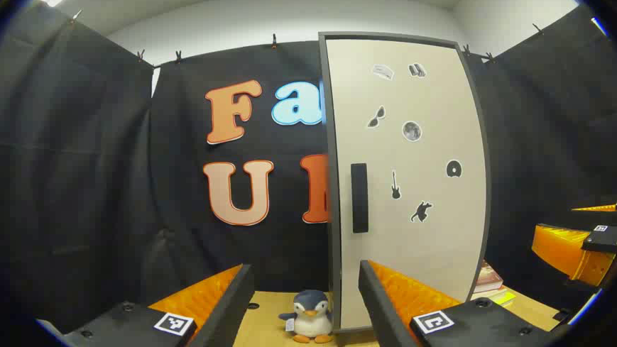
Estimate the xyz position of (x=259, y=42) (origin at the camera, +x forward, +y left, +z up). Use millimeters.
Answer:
(1101, 284, 871)

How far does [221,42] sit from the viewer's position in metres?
1.143

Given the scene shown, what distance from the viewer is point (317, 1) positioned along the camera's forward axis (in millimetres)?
1492

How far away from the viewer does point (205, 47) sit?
1.120 meters

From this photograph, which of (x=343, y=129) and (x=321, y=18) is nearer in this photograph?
(x=343, y=129)

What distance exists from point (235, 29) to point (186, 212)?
1404 mm

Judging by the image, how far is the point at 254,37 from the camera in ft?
3.680

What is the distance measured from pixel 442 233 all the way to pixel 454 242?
2.03 inches

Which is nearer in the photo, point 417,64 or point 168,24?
point 417,64

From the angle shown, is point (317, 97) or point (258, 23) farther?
point (258, 23)

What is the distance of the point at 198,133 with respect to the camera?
3.322 feet

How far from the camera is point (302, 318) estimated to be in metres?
0.535

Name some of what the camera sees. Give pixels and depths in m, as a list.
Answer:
- small plush penguin [311,318]: 0.524 m
- handle [358,197]: 0.426 m

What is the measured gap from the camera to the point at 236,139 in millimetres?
998

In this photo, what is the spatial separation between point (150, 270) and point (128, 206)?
0.349 meters

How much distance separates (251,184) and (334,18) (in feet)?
5.432

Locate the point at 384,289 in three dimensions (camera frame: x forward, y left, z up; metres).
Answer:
(0.109, -0.043, -0.075)

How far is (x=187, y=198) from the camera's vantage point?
1021mm
